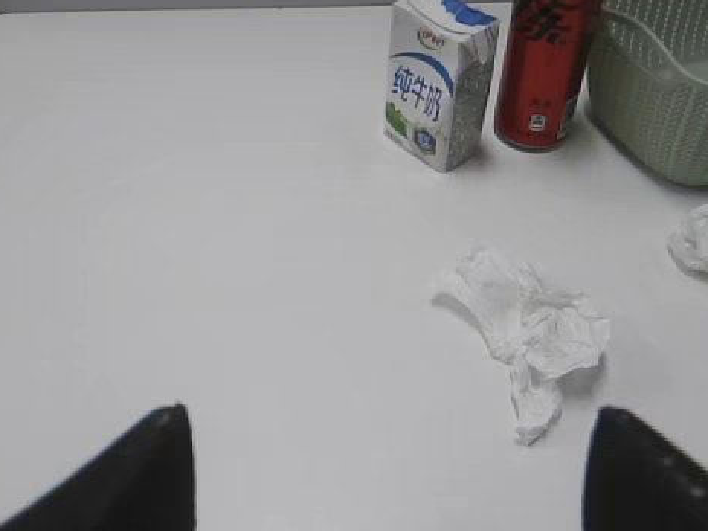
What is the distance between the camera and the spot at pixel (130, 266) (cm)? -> 47.7
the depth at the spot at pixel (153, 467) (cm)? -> 10.1
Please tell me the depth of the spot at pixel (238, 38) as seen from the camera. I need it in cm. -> 65.9
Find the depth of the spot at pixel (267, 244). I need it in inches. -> 19.3
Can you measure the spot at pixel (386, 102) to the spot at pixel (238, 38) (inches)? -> 7.2
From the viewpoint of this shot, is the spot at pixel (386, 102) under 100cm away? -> Yes
